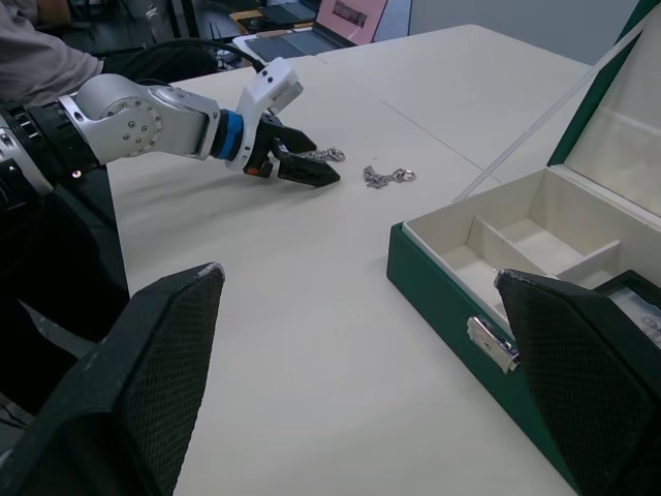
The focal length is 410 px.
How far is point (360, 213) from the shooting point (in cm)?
41.1

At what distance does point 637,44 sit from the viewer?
30.0cm

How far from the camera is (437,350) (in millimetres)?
292

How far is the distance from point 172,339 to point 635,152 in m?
0.373

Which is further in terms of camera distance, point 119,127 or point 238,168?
point 238,168

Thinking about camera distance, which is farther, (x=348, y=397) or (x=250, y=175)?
(x=250, y=175)

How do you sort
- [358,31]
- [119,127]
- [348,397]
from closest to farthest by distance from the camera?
[348,397] → [119,127] → [358,31]

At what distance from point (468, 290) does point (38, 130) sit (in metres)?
0.332

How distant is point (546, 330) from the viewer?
0.082 m

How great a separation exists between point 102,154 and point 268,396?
232mm

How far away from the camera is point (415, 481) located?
0.755 ft

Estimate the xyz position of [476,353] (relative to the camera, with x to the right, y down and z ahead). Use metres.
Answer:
(0.095, 0.070, 0.262)

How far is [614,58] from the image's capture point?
309mm

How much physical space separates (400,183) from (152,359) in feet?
1.335

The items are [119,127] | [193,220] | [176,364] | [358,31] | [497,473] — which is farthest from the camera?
[358,31]

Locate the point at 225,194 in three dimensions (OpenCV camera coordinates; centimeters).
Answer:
(-11.5, -5.7, 44.0)

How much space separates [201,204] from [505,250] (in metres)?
0.302

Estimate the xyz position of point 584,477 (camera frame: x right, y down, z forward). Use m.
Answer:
(0.045, 0.041, 0.072)

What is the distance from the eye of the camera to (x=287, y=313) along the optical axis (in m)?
0.322

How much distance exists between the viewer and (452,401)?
0.866 ft

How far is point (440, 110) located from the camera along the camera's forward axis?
1.879ft

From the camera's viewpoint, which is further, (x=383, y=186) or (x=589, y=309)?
(x=383, y=186)

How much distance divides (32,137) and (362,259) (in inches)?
10.84
